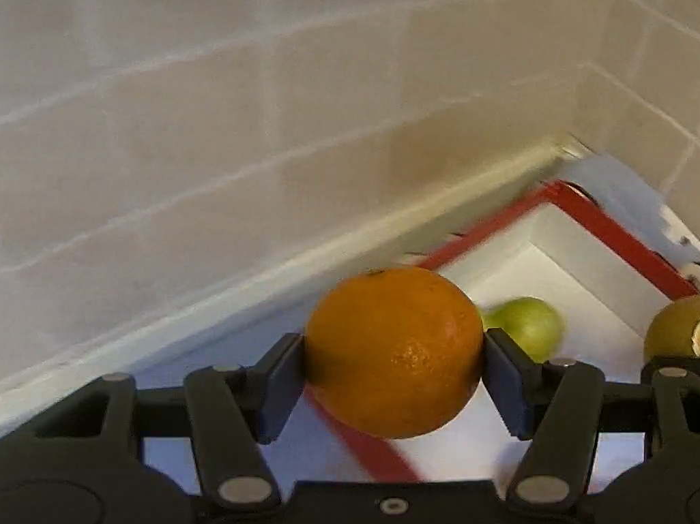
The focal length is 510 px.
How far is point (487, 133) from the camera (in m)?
0.38
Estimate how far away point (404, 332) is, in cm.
13.2
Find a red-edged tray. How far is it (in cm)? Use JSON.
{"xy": [610, 225], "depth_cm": 33.1}
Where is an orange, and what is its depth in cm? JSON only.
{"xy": [395, 351], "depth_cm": 13.0}
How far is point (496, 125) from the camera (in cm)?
38.2
